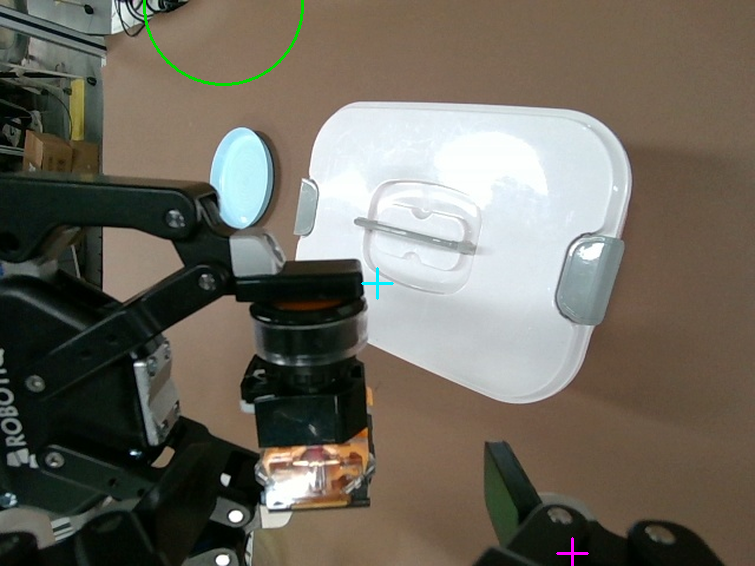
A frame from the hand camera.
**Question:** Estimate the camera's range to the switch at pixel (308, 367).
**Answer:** 187 mm

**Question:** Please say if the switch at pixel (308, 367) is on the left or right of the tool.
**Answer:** Left

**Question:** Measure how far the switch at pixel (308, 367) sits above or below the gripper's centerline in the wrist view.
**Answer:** 23 mm up

